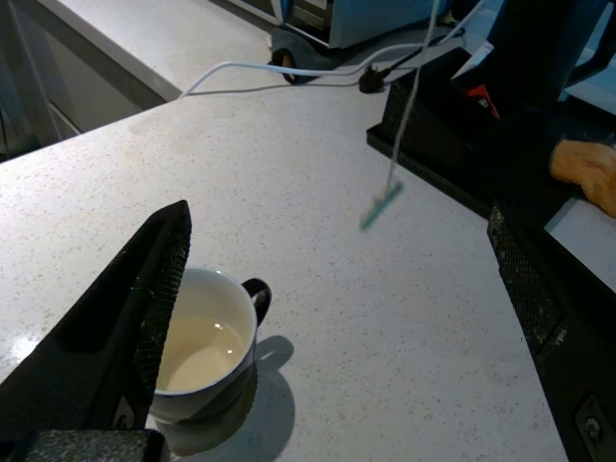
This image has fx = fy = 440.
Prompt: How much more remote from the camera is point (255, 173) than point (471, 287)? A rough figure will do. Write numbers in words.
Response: Eight centimetres.

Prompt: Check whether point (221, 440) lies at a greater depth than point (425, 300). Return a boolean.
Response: False

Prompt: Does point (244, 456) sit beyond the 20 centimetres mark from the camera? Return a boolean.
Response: True

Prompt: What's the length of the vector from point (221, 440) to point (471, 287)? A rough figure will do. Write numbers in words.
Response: Twenty-eight centimetres.

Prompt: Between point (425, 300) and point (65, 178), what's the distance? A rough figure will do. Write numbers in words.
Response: Forty-one centimetres.

